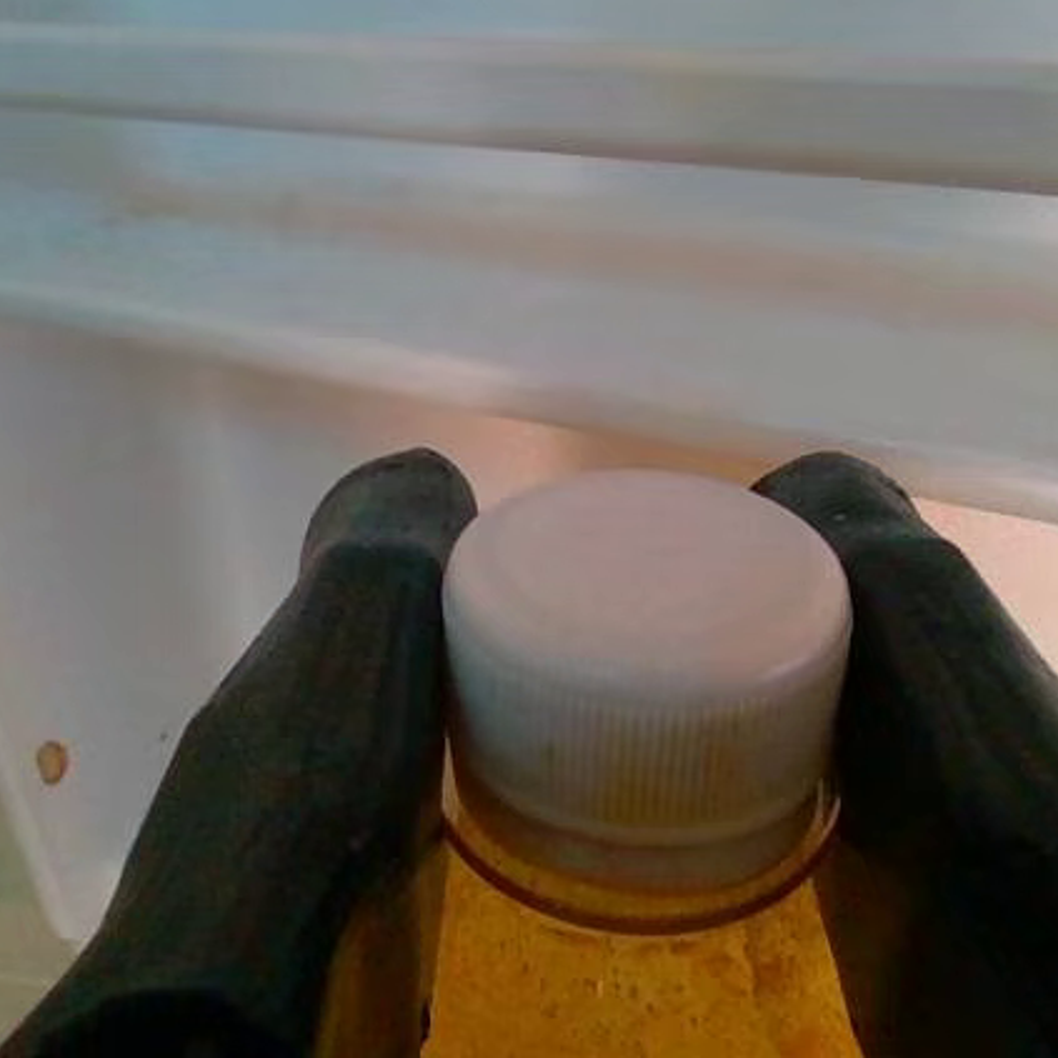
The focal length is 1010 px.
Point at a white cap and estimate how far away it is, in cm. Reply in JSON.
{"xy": [649, 621], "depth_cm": 6.5}
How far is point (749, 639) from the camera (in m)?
0.063
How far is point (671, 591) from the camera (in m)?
0.068
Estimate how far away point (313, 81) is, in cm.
12.6
